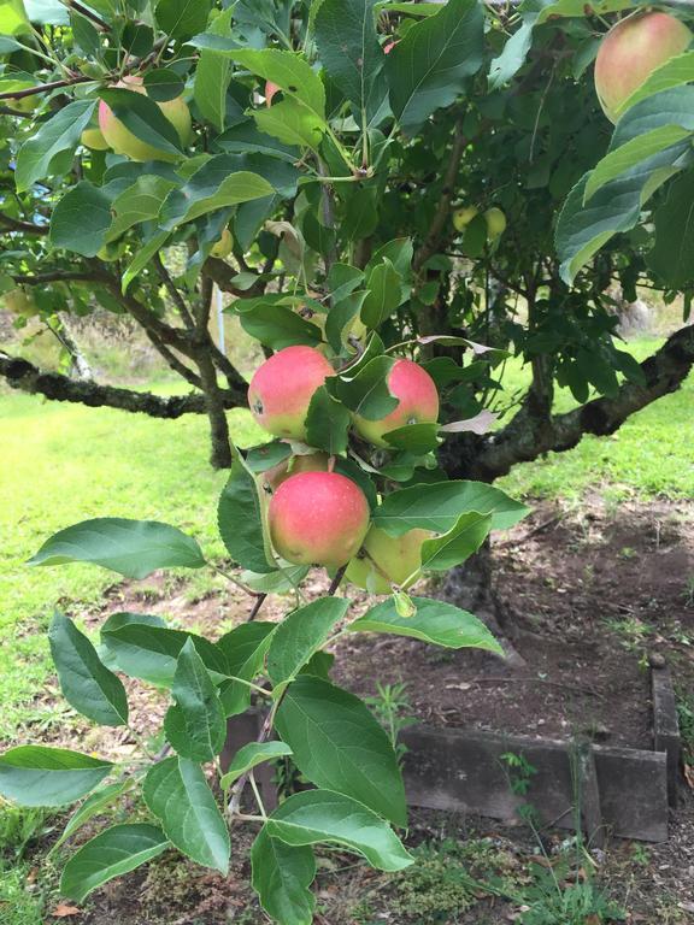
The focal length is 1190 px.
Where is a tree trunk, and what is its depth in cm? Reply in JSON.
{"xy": [483, 600], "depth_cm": 235.9}
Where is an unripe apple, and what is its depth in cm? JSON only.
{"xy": [635, 56], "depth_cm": 82.0}
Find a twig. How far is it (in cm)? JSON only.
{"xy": [272, 712], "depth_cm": 72.0}
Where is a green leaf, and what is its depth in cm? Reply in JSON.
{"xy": [122, 547], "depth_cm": 79.5}
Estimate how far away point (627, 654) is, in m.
2.31
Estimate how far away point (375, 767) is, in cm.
74.6
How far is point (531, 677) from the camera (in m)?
2.20
